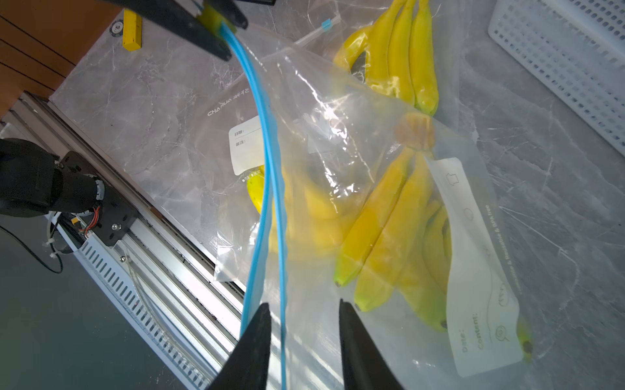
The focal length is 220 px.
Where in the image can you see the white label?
(473, 269)

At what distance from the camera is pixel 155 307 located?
1.131 ft

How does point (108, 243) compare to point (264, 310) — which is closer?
point (264, 310)

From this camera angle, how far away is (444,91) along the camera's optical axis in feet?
1.125

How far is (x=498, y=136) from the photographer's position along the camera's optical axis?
0.318 metres

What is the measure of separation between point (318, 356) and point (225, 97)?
408mm

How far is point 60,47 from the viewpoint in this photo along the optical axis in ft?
1.573

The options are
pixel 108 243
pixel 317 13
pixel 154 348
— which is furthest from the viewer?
pixel 317 13

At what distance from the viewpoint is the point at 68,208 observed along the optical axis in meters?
0.347

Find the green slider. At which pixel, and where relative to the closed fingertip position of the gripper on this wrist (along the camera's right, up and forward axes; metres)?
(211, 17), offset (-0.036, 0.112, -0.013)

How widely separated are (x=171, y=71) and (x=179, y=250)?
323 millimetres

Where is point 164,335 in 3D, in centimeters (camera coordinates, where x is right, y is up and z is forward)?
(-21.6, -20.7, 33.4)

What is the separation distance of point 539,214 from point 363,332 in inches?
14.37

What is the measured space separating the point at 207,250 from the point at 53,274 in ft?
0.951

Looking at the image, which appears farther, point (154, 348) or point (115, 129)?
point (115, 129)

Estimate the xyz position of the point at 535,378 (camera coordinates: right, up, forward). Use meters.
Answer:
(0.274, -0.210, 0.261)

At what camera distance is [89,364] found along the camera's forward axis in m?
0.342

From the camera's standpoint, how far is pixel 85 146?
1.402ft

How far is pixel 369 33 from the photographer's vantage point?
0.339m
